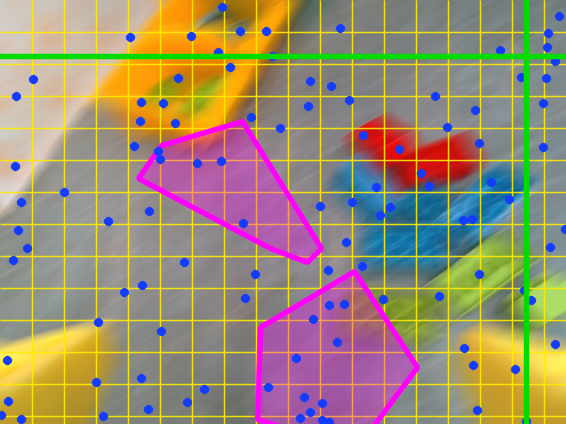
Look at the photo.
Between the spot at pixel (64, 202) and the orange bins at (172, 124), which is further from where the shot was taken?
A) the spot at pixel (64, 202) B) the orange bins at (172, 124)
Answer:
A
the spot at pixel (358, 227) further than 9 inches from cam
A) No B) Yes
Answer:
B
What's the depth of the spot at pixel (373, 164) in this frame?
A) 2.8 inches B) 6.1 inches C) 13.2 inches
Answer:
C
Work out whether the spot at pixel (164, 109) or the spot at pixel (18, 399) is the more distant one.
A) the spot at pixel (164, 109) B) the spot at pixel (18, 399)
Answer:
A
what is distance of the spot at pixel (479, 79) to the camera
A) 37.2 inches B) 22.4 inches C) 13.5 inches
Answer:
C
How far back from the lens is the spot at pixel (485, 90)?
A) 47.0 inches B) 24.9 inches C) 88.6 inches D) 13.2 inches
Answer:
D
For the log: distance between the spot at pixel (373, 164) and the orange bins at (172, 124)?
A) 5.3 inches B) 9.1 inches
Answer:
B
